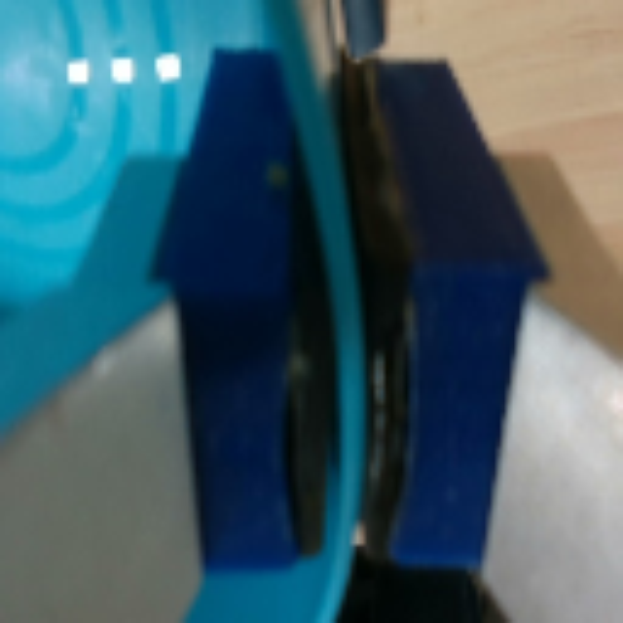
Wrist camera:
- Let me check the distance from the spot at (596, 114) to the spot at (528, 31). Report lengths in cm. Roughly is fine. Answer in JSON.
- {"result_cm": 7}
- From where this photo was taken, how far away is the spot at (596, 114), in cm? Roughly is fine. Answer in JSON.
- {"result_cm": 43}
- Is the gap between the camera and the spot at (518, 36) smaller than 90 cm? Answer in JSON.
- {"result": true}
